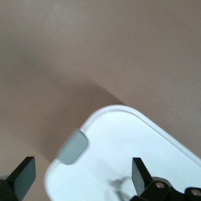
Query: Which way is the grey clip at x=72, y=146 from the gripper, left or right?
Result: left
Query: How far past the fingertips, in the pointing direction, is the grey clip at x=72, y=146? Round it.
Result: approx. 11 cm
